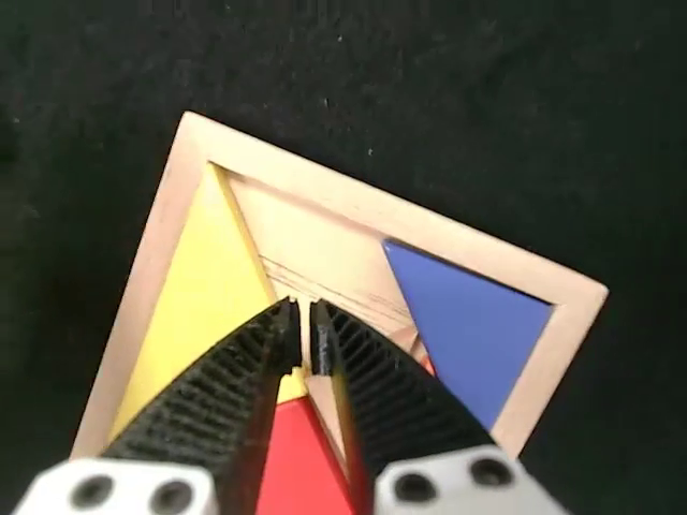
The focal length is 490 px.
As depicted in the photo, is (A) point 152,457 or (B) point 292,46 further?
(B) point 292,46

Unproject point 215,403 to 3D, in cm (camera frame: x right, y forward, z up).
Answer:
(-2.3, 9.3, -2.9)

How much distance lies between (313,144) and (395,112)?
24mm

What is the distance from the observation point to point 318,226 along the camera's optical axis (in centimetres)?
13.9

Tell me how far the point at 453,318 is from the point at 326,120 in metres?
0.066

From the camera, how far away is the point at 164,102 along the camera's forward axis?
14.0cm

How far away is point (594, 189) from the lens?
13.4 centimetres

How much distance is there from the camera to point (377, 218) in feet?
0.451

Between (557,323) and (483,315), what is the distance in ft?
0.068

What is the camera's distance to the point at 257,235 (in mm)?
142

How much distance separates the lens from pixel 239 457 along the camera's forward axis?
0.085 m

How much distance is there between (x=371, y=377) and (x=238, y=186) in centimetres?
6.8

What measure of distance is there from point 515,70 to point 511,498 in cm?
10.5

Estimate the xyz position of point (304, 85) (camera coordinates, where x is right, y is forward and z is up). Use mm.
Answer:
(-9, 137, 46)

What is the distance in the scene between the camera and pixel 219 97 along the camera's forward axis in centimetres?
13.9

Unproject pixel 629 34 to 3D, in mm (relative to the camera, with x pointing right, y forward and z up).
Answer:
(76, 127, 56)

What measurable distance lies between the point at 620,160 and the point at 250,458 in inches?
4.72

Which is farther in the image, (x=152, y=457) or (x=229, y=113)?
(x=229, y=113)

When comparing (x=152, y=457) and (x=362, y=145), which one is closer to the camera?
(x=152, y=457)

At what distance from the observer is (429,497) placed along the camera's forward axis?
0.246ft

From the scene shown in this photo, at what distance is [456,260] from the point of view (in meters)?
0.137
